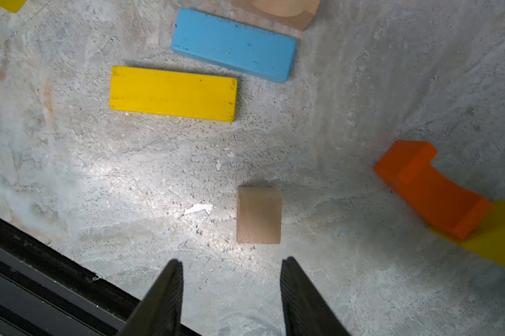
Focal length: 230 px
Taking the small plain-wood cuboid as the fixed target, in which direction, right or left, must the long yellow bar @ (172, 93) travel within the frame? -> right
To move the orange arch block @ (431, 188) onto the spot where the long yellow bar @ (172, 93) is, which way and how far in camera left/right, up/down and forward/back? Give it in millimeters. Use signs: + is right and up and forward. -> -182, 64, 6
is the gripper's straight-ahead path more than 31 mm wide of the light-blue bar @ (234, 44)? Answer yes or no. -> yes
